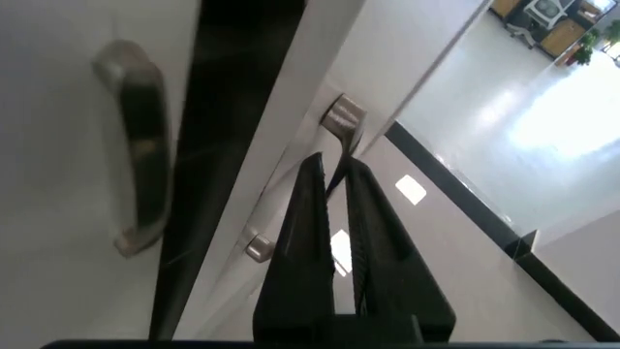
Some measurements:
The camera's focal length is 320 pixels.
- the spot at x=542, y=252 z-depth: 1.27 m
